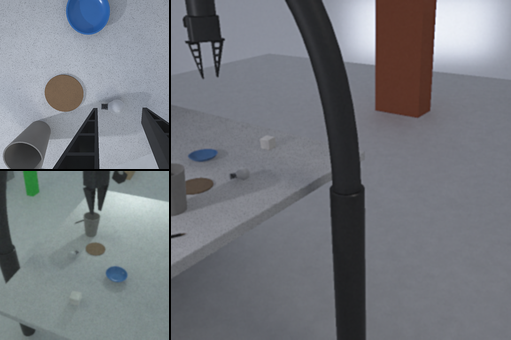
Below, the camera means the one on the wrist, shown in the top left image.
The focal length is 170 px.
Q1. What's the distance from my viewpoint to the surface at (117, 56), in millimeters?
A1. Approx. 385 millimeters

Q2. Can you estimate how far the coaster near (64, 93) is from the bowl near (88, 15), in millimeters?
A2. Approx. 184 millimeters

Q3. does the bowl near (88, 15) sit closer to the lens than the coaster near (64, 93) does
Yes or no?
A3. Yes

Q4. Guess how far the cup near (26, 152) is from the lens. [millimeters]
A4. Approx. 416 millimeters

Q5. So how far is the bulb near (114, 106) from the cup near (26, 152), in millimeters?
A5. Approx. 236 millimeters

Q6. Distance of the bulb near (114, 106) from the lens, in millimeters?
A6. Approx. 387 millimeters

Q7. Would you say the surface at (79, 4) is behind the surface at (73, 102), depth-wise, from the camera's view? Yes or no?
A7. No

